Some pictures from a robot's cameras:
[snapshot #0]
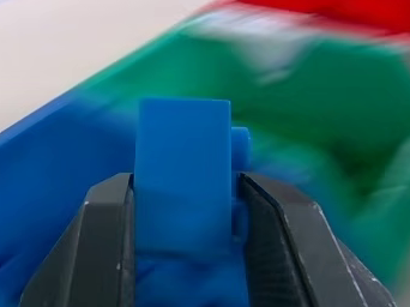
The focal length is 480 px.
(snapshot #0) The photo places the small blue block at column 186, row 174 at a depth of 9.2 cm.
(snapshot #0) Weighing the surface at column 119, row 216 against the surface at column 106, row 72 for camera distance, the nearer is the surface at column 119, row 216.
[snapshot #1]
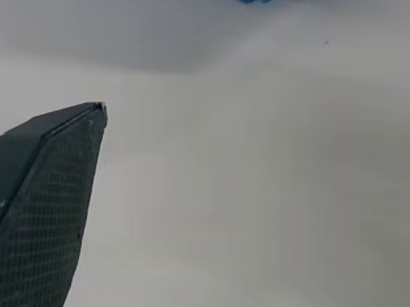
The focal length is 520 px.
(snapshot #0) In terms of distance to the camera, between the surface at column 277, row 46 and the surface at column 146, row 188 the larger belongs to the surface at column 277, row 46.
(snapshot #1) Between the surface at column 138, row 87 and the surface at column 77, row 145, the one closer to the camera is the surface at column 77, row 145.
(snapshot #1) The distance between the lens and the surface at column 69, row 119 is 8.7 cm.
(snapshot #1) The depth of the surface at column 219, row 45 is 19.5 cm.
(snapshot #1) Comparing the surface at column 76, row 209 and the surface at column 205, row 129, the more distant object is the surface at column 205, row 129.
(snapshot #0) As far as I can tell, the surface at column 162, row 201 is 9.1 cm from the camera.
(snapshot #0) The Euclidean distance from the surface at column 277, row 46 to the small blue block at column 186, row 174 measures 23.0 cm.
